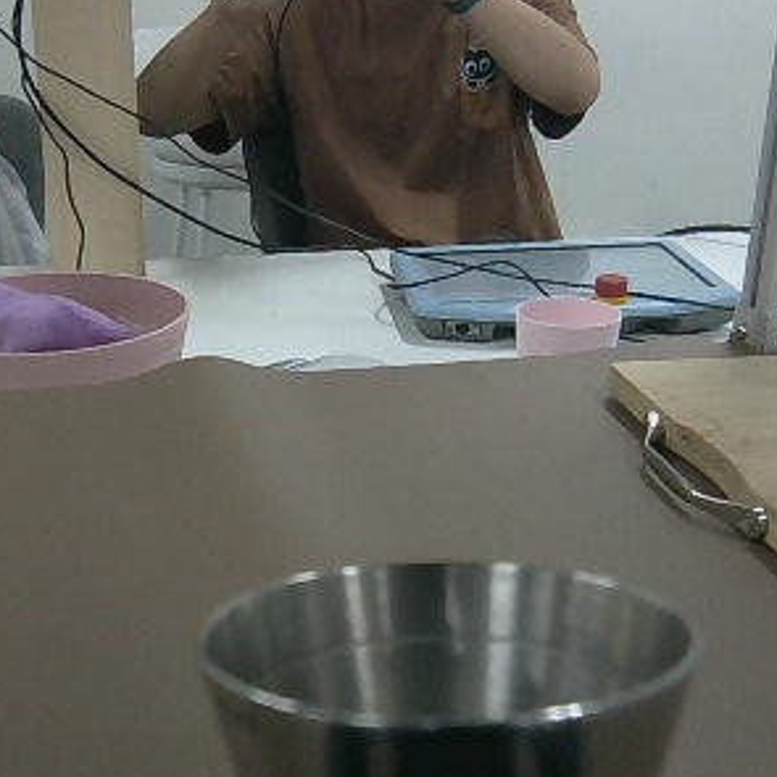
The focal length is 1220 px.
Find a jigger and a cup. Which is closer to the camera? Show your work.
Jigger: at (446, 730), depth ≈ 11.7 cm
Cup: at (564, 322), depth ≈ 89.0 cm
Compare the depths: 11.7 < 89.0
Answer: jigger
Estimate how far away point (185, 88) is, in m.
1.462
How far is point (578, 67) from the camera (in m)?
1.502
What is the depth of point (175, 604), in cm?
44.9
